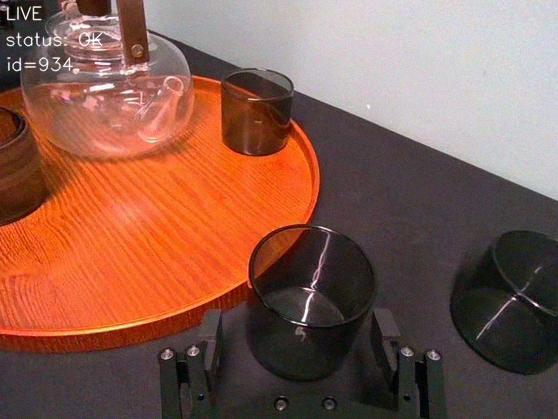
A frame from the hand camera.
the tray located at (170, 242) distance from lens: 263 mm
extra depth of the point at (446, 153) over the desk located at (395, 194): 64 mm
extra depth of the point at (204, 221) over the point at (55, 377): 89 mm
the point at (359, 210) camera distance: 313 mm
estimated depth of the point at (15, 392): 185 mm
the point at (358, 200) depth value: 324 mm
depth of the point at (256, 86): 361 mm
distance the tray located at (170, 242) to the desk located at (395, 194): 199 mm
